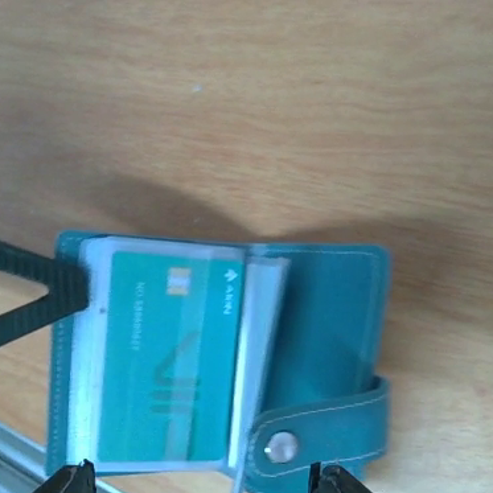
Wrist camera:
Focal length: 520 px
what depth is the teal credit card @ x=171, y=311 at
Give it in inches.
8

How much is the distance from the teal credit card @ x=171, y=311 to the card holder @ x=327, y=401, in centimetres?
8

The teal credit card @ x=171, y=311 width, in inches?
2

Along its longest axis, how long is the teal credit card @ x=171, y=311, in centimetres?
9

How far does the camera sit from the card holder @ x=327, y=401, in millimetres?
160

